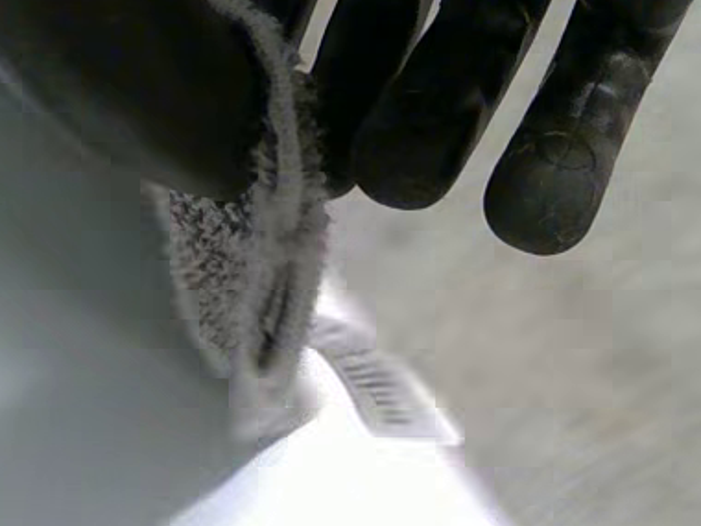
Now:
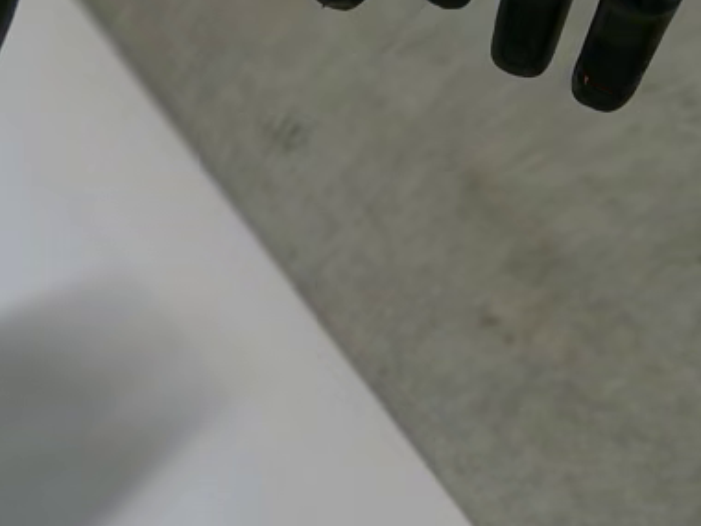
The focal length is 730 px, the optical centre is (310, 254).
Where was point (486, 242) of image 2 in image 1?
[578, 341]
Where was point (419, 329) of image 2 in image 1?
[514, 421]
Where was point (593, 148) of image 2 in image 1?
[682, 257]
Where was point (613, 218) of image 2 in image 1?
out of view
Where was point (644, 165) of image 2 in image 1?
out of view
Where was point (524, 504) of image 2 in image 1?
out of view
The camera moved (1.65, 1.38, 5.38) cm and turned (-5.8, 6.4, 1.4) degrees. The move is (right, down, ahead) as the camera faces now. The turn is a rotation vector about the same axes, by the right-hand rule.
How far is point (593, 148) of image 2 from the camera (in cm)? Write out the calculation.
In image 1: (682, 257)
Lens distortion: small
With the camera's turn undone = (682, 257) rotated by (5.8, -6.4, -1.4) degrees = (585, 177)
Disparity in y = 177 - 148 = 29 px
Pixels from centre = 177 - 254 = -77 px
Depth = (focal length * move down - pixels from centre * move ahead) / disparity = (730 * 1.38 - (-77) * 5.38) / 29 = (1007.4 - (-414.26)) / 29 = 1421.66 / 29 = 49.0 cm
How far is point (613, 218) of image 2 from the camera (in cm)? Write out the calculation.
In image 1: out of view, so can't triangulate
Depth: about 49.5 cm
